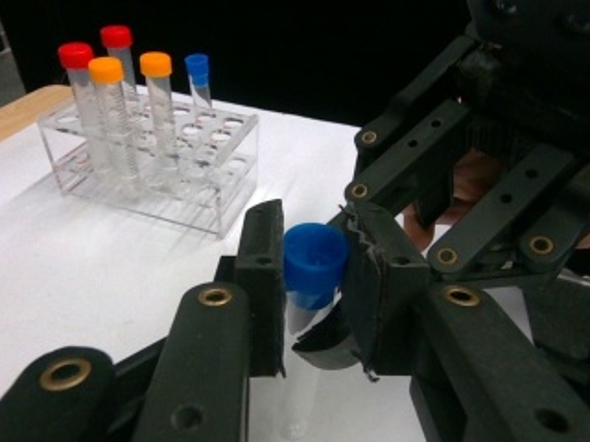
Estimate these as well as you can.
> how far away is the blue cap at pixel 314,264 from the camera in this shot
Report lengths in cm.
10 centimeters
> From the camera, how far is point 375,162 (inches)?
5 inches
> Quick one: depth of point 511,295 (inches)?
12 inches
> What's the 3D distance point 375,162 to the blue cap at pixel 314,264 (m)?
0.05 meters
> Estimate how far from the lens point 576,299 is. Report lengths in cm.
120 centimeters
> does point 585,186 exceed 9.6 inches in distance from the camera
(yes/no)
No
